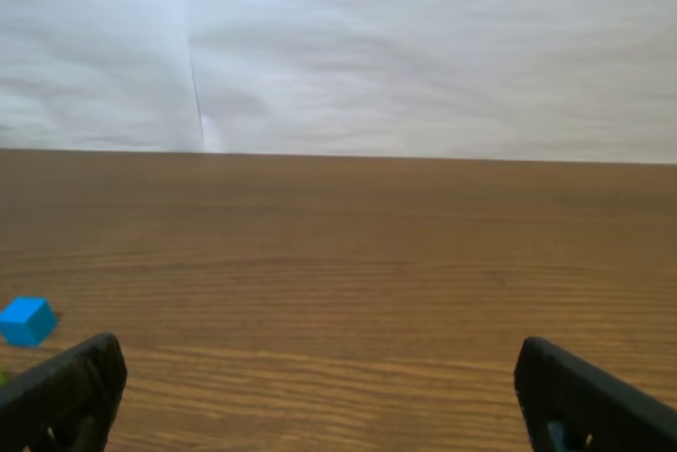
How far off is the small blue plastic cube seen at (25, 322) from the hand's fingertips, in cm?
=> 31.0 cm.
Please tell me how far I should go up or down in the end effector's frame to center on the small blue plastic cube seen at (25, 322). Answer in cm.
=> 13.5 cm down.
